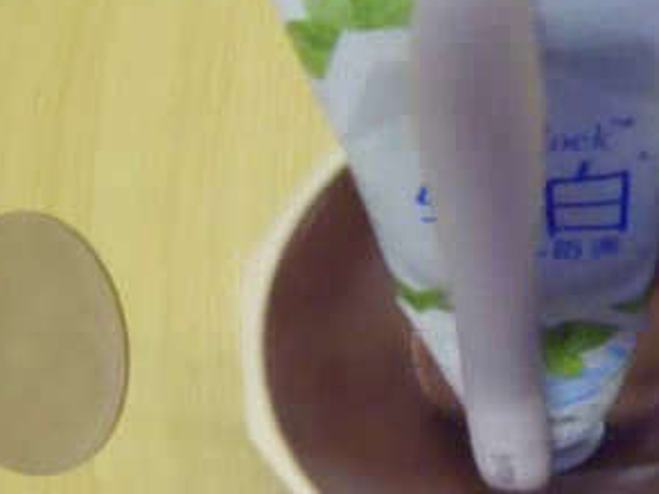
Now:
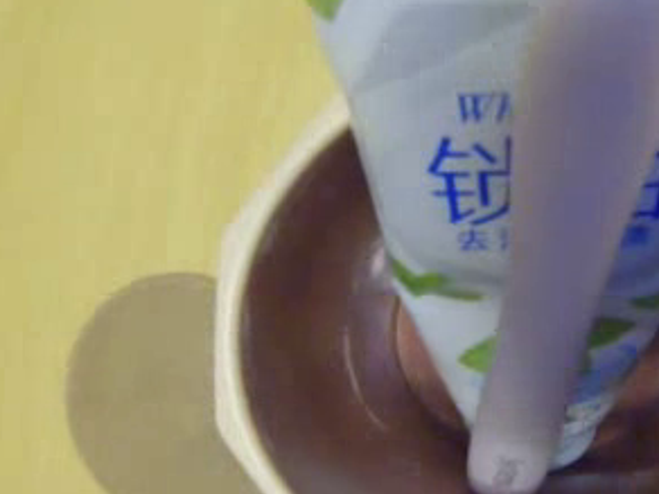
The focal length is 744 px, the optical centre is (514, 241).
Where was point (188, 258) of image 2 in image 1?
[47, 218]
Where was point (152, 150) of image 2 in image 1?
[11, 111]
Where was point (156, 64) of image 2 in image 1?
[15, 24]
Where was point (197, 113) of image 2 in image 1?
[52, 68]
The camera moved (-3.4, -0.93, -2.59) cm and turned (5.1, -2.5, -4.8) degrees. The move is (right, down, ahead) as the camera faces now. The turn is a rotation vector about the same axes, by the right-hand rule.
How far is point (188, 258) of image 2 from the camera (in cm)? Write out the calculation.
Match in image 1: (47, 218)
Lens distortion: too large to triangulate
Depth ~ 26.5 cm
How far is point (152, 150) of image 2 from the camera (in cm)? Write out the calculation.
Match in image 1: (11, 111)
Lens distortion: too large to triangulate
Depth ~ 28.3 cm
